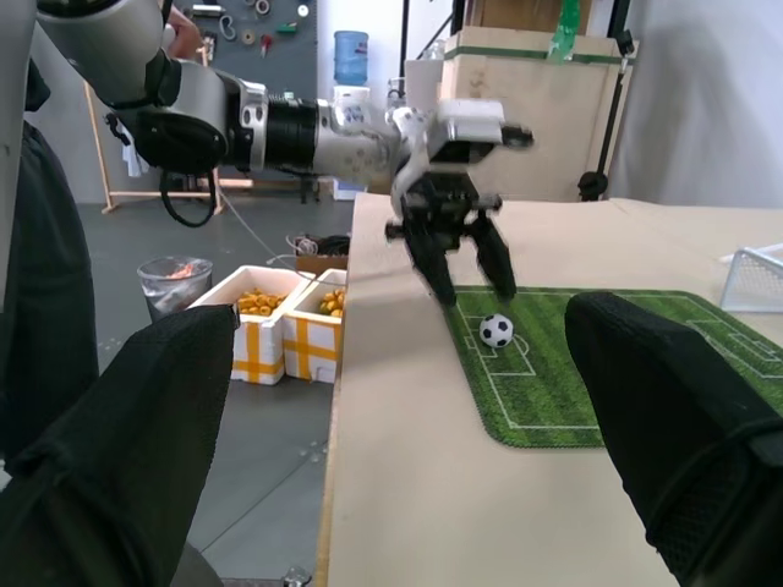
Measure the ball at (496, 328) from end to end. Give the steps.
Real span: about 2.2 cm
Edge pixels: (496, 313), (496, 347)
Span in pixels = 347 - 313 = 34 px
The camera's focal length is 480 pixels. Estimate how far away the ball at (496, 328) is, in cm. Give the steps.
Depth = focal length * real span / span in pixels = 480 * 2.2 / 34 = 31.1 cm
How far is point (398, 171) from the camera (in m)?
0.382
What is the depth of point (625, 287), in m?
0.427
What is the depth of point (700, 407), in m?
0.062
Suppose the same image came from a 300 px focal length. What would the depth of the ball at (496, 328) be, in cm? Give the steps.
Depth = focal length * real span / span in pixels = 300 * 2.2 / 34 = 19.4 cm
